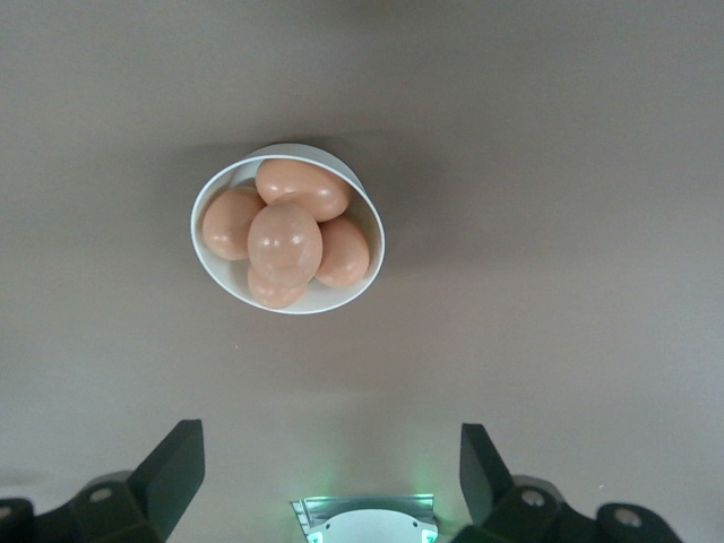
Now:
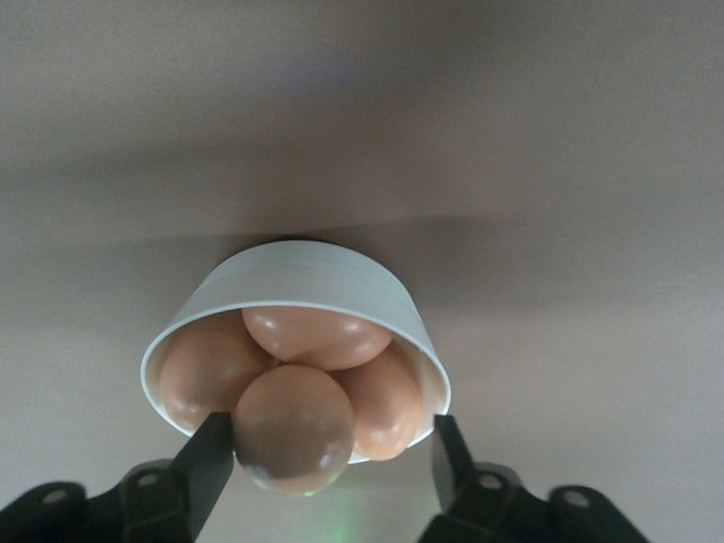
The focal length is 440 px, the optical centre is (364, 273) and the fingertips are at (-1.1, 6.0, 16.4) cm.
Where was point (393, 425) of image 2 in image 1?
[347, 265]
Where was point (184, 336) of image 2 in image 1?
[219, 198]
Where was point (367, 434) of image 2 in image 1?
[330, 269]
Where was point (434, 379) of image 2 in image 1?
[377, 241]
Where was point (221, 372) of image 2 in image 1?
[241, 217]
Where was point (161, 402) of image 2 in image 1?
[201, 243]
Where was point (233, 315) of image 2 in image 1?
[249, 187]
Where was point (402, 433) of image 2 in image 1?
[353, 272]
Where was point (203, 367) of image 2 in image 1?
[230, 213]
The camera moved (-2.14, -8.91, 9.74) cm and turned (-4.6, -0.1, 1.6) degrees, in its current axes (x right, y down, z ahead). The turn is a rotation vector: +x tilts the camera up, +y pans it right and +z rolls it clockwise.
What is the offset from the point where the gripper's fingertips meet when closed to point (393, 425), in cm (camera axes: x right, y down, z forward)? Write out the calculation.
In image 1: (347, 265)
Lens distortion: small
With the camera's turn undone = (347, 265) rotated by (4.6, 0.1, -1.6) degrees = (347, 230)
Parallax in y = 230 - 425 = -195 px
Pixels from centre = 230 - 273 = -43 px
Depth = (focal length × move down - pixels from centre × move ahead) / parallax = (440 × (-8.91) - (-43) × 9.74) / (-195) = (-3920.4 - (-418.82)) / (-195) = -3501.58 / (-195) = 18.0 cm
Right of the camera = (x - centre x) × depth / focal length = (393 - 364) × 18.0 / 440 = 1.2 cm
Down from the camera = (y - centre y) × depth / focal length = (425 - 273) × 18.0 / 440 = 6.2 cm
From the fingertips = (right, down, depth) - fingertips = (1.2, 6.2, 18.0) - (-1.1, 6.0, 16.4) = (2.3, 0.2, 1.6) cm
Between the fingers? maybe
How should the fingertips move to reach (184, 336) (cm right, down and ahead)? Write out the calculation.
In image 1: (219, 198)
Lens distortion: small
With the camera's turn undone = (219, 198) rotated by (4.6, 0.1, -1.6) degrees = (215, 165)
Parallax in y = 165 - 336 = -171 px
Pixels from centre = 165 - 273 = -108 px
Depth = (focal length × move down - pixels from centre × move ahead) / parallax = (440 × (-8.91) - (-108) × 9.74) / (-171) = (-3920.4 - (-1051.92)) / (-171) = -2868.48 / (-171) = 16.8 cm
Right of the camera = (x - centre x) × depth / focal length = (184 - 364) × 16.8 / 440 = -6.9 cm
Down from the camera = (y - centre y) × depth / focal length = (336 - 273) × 16.8 / 440 = 2.4 cm
From the fingertips = (right, down, depth) - fingertips = (-6.9, 2.4, 16.8) - (-1.1, 6.0, 16.4) = (-5.8, -3.6, 0.4) cm
Between the fingers? no
